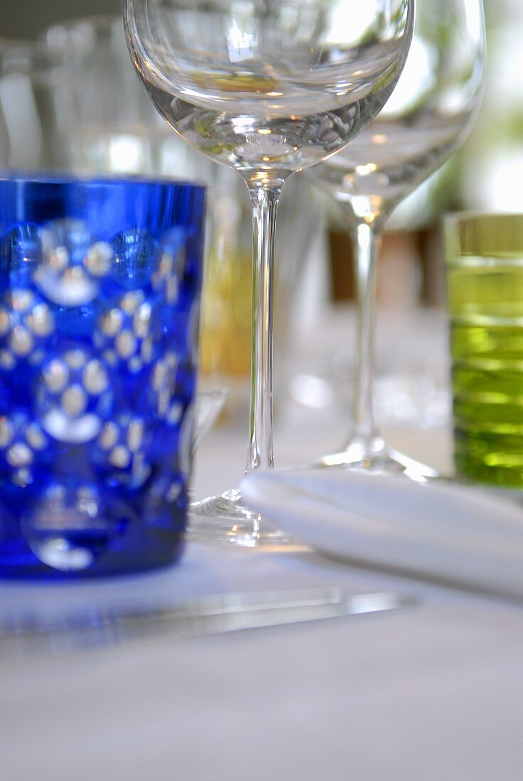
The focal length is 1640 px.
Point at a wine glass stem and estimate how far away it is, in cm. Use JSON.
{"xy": [262, 322], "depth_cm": 47.9}
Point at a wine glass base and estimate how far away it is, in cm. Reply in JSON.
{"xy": [379, 460], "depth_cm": 57.7}
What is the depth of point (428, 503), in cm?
43.6
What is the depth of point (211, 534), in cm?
47.0
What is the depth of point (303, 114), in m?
0.459
